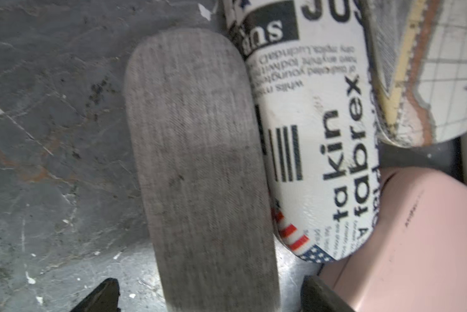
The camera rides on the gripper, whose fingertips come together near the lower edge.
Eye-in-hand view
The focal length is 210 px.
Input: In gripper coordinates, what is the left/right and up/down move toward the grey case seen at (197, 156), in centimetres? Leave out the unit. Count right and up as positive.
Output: [-0.6, 5.2]
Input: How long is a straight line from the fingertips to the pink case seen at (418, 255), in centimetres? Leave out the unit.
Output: 11.0
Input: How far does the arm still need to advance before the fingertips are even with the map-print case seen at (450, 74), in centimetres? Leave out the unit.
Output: 4.8
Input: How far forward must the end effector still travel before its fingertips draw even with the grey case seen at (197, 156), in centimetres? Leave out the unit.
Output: 2.5
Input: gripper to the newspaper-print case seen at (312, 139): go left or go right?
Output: right
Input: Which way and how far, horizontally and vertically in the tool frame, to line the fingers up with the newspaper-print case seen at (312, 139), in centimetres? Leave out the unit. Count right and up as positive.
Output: [4.5, 5.8]
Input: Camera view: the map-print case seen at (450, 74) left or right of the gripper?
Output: right
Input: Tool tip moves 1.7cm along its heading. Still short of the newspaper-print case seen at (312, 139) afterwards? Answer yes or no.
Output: yes
